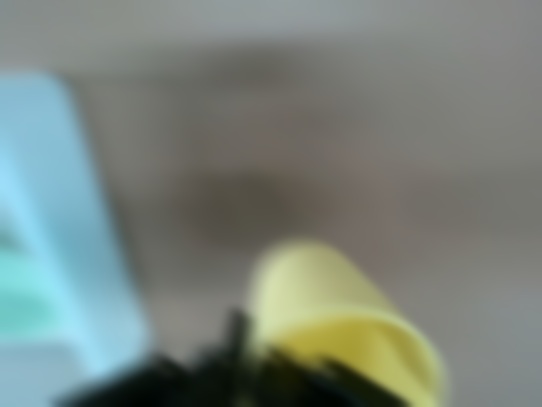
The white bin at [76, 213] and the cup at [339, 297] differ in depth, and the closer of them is the cup.
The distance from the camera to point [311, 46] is 237 mm.
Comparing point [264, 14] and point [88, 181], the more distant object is point [88, 181].
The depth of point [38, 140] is 266 mm.
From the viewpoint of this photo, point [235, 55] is 240 mm away.
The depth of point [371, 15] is 227 mm.
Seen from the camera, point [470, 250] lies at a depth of 340 mm.
